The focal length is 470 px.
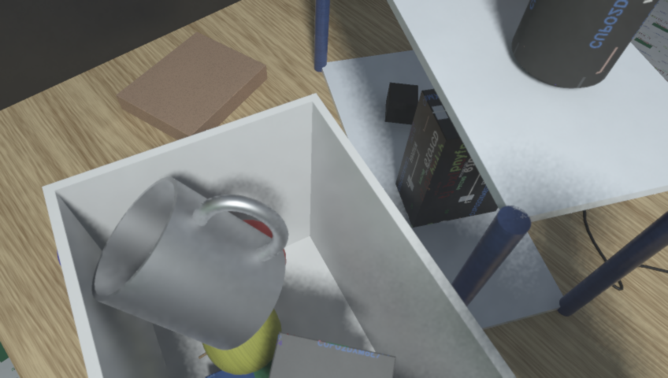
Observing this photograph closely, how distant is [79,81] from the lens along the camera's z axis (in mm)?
664

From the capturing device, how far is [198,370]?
454 mm

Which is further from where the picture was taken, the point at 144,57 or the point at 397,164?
the point at 144,57

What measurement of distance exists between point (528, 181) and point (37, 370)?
46.7 cm

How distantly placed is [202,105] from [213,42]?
4.92 inches

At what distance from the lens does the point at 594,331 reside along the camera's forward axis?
499mm

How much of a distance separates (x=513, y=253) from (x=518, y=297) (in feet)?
0.174

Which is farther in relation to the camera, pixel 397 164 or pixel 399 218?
pixel 397 164

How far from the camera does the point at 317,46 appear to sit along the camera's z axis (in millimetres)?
662

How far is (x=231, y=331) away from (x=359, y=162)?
0.141 meters

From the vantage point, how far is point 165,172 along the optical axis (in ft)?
1.126

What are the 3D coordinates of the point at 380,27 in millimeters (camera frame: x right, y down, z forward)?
(75, -263, 767)

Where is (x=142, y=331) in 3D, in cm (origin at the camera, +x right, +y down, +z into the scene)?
(-16.4, 12.3, 40.4)

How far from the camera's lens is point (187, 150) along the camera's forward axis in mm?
337

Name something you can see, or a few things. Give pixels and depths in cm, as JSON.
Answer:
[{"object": "mug", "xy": [194, 264], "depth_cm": 27.5}, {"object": "cube", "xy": [401, 103], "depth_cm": 60.7}, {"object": "box", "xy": [193, 87], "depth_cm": 63.1}]

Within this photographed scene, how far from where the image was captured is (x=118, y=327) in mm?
325

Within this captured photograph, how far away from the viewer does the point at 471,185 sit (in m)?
0.498
